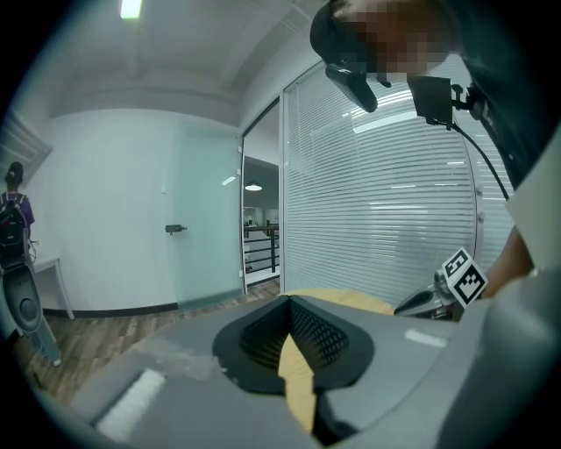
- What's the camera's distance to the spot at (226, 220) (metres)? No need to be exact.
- It's about 1.56 m away.
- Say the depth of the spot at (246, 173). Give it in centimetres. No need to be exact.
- Close to 209 cm.
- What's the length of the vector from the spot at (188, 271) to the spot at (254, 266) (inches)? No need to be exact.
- About 43 in.
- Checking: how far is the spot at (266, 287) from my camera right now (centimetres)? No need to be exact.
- The depth is 199 cm.
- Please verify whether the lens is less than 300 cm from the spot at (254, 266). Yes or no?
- yes
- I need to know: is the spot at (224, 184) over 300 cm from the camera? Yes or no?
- no
